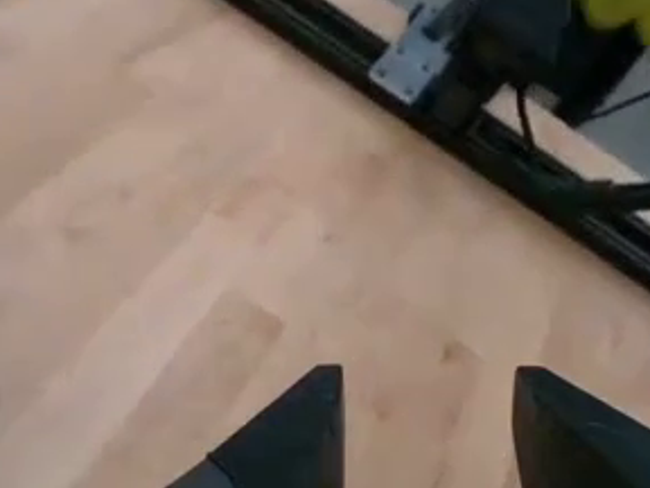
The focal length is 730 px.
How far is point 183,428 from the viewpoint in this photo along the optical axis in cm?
43.3

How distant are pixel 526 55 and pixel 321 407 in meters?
0.592

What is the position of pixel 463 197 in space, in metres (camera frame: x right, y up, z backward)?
(0.129, 0.042, -0.675)

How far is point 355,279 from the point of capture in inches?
22.07

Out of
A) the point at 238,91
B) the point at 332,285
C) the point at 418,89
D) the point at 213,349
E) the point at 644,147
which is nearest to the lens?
the point at 213,349

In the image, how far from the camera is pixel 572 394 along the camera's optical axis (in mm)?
92

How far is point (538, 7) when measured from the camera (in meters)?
0.614

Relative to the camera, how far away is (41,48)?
1.894ft

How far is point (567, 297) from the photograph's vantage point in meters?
0.648

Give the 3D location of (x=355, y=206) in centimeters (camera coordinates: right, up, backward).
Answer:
(2.6, 3.0, -61.1)

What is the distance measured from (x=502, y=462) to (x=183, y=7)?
18.89 inches

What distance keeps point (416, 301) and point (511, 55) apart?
9.20 inches

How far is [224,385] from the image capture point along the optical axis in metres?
0.462

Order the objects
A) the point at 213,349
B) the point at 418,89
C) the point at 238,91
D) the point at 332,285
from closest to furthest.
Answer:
1. the point at 213,349
2. the point at 332,285
3. the point at 238,91
4. the point at 418,89

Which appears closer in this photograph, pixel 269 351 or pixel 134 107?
pixel 269 351

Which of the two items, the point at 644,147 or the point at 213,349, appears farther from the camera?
the point at 644,147

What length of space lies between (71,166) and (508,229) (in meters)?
0.381

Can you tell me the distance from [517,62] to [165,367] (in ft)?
1.298

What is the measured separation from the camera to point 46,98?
21.61 inches

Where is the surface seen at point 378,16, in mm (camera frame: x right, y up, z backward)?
(58, 243, -797)

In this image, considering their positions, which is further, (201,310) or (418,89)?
(418,89)

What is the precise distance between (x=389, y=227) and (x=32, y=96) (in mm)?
289

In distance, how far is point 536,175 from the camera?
2.309ft
